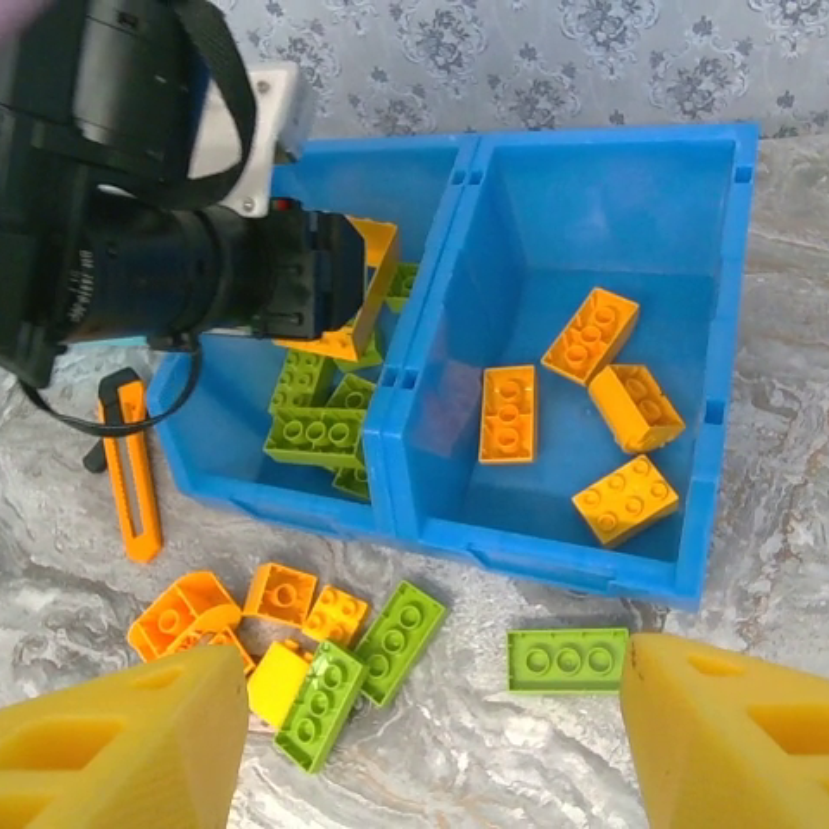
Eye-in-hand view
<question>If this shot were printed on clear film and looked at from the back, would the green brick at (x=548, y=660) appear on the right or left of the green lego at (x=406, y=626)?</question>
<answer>Left</answer>
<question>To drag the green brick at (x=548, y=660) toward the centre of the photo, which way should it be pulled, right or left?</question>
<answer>Left</answer>
